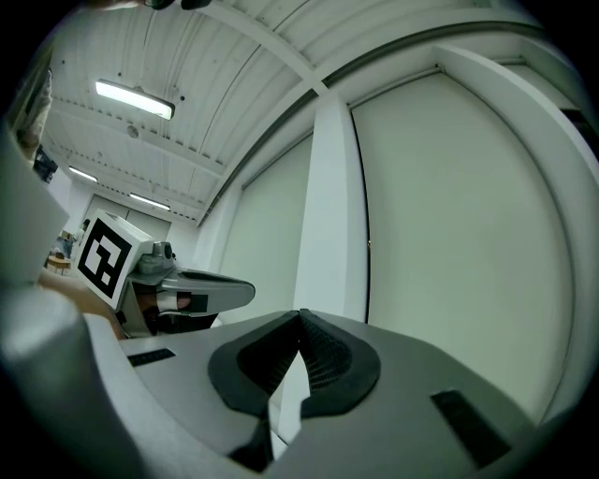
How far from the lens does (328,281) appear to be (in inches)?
16.53

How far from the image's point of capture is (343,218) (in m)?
0.446

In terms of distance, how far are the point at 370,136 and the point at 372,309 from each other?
0.884 metres

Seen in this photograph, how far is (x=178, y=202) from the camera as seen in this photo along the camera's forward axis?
9.468 ft

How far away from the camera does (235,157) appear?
162.9 centimetres

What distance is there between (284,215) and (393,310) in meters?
0.834

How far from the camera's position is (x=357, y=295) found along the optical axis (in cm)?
41.9

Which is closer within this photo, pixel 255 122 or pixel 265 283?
pixel 265 283

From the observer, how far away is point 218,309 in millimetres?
148

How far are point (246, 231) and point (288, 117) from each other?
121.8 centimetres

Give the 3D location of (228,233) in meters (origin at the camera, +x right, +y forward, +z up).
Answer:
(-0.988, 1.825, 0.098)

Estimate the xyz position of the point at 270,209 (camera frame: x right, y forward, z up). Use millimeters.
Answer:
(-263, 1186, 271)

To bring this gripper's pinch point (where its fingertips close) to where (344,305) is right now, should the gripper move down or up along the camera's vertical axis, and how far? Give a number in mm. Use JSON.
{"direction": "down", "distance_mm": 128}

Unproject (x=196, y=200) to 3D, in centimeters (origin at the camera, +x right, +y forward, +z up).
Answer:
(-270.1, 310.6, 103.3)

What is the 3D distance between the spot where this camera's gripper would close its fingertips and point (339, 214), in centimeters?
40.9

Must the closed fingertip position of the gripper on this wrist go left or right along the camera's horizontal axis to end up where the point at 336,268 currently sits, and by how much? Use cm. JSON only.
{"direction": "right", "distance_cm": 11.4}

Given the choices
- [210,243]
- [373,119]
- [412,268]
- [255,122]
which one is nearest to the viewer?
[412,268]

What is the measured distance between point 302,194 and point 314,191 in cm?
34.6

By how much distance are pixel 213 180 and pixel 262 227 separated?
6.869ft

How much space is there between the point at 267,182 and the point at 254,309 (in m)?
1.219

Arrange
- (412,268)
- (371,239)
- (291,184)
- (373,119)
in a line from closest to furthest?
(412,268), (371,239), (373,119), (291,184)

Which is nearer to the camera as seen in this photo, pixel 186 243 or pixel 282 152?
pixel 282 152

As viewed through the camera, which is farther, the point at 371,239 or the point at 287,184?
the point at 287,184

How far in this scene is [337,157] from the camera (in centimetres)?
55.7

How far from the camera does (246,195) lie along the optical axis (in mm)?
1807

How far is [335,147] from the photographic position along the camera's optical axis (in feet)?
1.926

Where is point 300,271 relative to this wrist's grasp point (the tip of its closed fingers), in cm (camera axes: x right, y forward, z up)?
(0.8, 40.2, -6.1)
